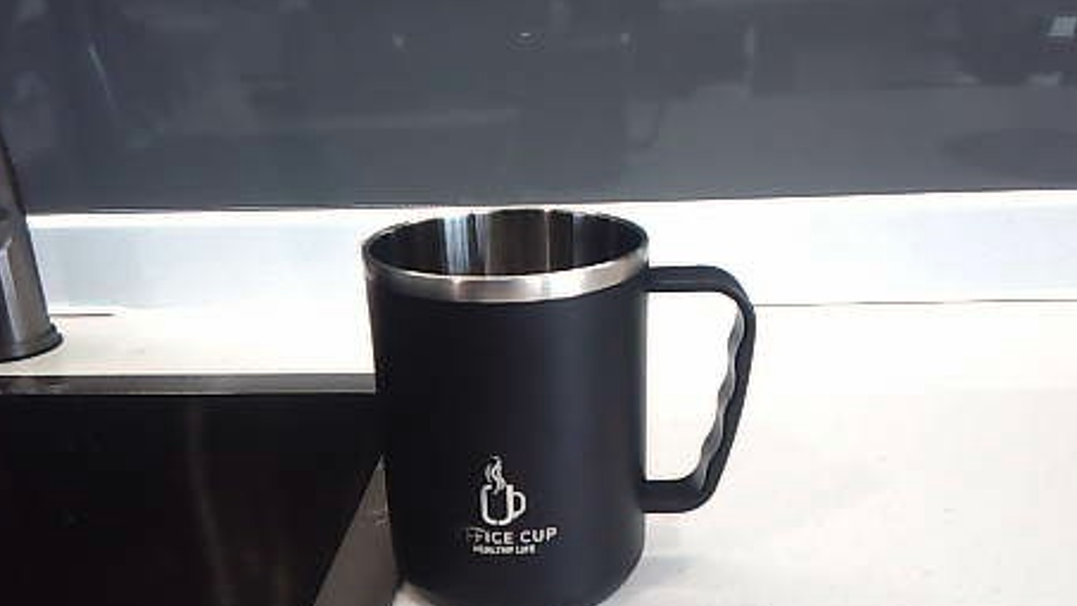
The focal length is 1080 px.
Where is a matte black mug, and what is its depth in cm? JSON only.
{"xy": [502, 312], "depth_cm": 28.4}
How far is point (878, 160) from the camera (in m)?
0.584
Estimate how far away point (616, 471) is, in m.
0.319
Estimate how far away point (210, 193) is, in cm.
61.6
